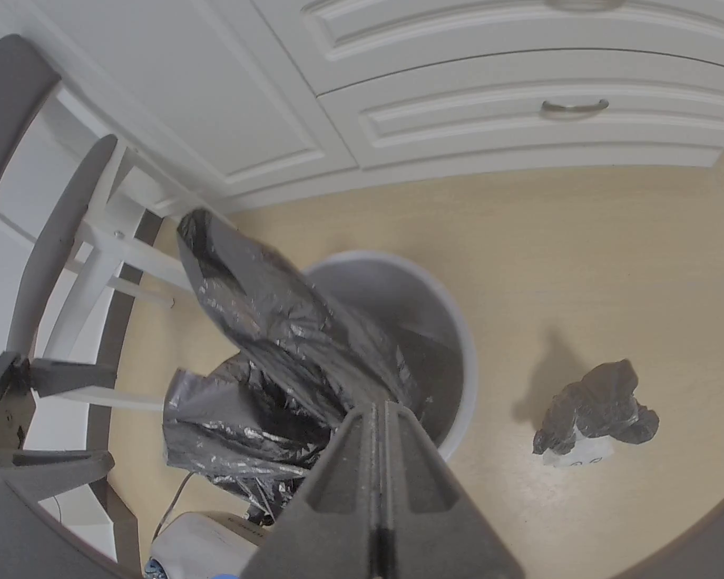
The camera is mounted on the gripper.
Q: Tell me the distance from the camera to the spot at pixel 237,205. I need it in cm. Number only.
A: 74.6
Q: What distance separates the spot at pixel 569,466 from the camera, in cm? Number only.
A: 29.9
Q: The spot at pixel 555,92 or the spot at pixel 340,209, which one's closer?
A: spot at pixel 555,92
